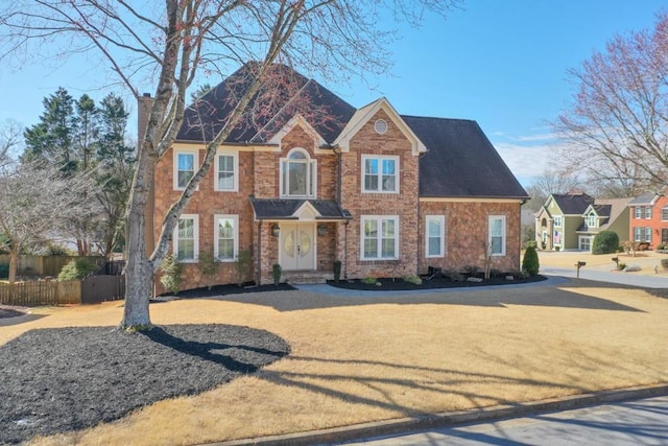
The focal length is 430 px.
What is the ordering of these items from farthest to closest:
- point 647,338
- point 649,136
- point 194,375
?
point 649,136, point 647,338, point 194,375

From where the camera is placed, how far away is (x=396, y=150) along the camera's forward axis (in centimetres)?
1841

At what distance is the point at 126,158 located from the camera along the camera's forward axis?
3344 cm

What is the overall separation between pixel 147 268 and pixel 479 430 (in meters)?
6.65

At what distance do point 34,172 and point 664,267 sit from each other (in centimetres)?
3966

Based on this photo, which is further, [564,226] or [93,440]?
[564,226]

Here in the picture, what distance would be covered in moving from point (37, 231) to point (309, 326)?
19290 millimetres

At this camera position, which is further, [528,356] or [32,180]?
[32,180]

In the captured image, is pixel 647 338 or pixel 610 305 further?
pixel 610 305

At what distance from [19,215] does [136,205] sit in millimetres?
17176

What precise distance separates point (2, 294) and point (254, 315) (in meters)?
13.6

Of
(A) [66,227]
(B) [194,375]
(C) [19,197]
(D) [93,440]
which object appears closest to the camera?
(D) [93,440]

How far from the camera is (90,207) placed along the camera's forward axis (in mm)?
27438

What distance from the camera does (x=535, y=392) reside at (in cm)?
615

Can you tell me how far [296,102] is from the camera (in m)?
12.1

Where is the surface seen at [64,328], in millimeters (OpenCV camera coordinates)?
(-5784, 2260, 9312)

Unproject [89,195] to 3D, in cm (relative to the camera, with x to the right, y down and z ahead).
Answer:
(-1472, -163, 2612)

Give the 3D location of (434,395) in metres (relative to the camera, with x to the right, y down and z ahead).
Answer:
(1.37, 2.35, 5.92)

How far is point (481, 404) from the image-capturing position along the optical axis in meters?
5.69

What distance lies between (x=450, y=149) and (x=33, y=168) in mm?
23311

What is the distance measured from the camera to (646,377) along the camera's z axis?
6910 mm

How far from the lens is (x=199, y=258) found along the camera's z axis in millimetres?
16766

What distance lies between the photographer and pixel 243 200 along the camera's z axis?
57.3ft
